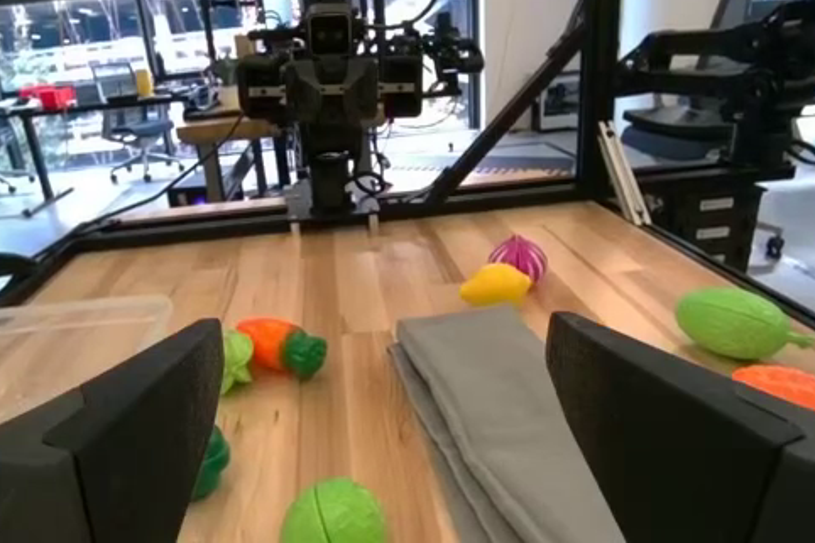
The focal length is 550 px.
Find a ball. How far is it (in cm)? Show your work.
Position in the image: (335, 511)
Opposite edges: (289, 510), (381, 510)
Size in the image = 381 - 289 = 92 px
Real size ~ 4.4 cm
Distance from the camera = focal length * real size / size in the image = 550 * 4.4 / 92 = 26.3 cm
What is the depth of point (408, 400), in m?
0.389
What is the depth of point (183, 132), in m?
1.935
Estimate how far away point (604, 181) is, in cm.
74.2
